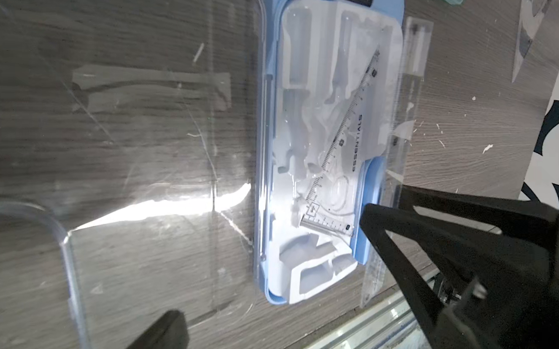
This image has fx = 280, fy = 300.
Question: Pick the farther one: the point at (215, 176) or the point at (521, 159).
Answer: point at (521, 159)

